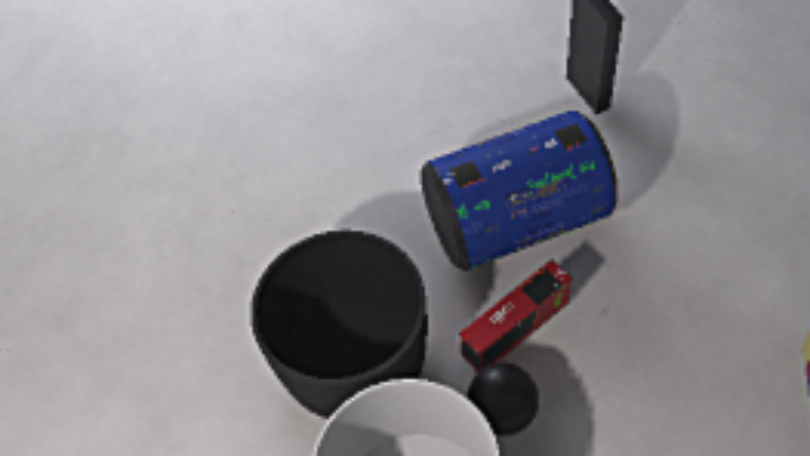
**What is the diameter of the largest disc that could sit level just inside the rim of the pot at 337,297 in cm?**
9cm

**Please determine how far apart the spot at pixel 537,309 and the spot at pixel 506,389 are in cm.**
6cm

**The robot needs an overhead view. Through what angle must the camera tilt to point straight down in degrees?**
33°

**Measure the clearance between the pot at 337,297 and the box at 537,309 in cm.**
2cm

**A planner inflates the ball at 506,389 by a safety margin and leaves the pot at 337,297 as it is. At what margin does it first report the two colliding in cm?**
3cm

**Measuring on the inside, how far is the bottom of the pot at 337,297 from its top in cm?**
6cm

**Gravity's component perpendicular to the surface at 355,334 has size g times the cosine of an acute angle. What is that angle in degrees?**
0°

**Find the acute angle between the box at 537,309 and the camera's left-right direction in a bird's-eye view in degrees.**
40°

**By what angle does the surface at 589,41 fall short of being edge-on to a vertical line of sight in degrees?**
1°

